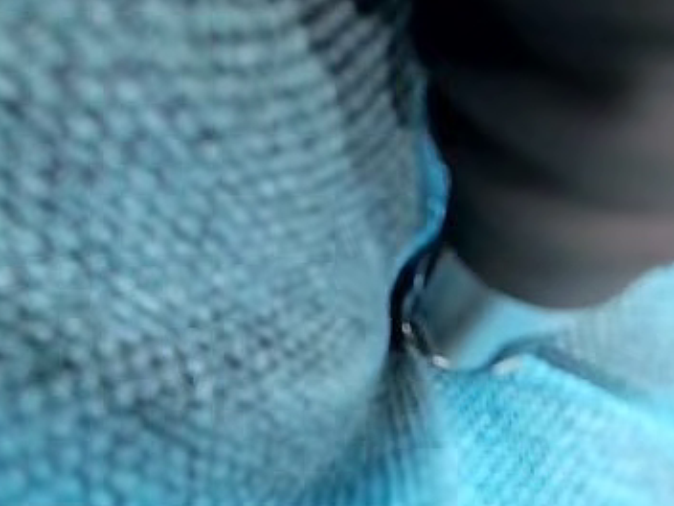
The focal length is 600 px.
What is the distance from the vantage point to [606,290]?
0.081 metres

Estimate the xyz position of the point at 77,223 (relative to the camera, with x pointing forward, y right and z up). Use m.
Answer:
(0.054, -0.023, 0.003)

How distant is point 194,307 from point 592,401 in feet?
0.242

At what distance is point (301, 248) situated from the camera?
72 millimetres

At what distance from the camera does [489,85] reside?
0.218ft

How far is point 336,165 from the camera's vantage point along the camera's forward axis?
72 mm

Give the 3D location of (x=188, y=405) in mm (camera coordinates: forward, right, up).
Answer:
(64, -16, -16)

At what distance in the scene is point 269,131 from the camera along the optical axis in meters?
0.065

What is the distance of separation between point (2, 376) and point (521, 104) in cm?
5.7

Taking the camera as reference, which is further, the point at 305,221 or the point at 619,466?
the point at 619,466

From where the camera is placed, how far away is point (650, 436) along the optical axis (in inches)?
4.23

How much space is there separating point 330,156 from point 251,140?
11 mm

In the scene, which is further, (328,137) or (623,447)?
(623,447)

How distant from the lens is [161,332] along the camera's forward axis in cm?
6.1

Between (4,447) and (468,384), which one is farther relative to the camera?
(468,384)

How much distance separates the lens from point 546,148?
0.066 meters

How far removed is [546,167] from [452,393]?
44mm

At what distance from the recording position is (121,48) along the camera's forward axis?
0.053m

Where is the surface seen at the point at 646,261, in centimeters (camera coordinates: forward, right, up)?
(7.7, 4.0, -0.1)

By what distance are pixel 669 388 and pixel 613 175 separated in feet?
0.218

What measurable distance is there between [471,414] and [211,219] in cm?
5.5
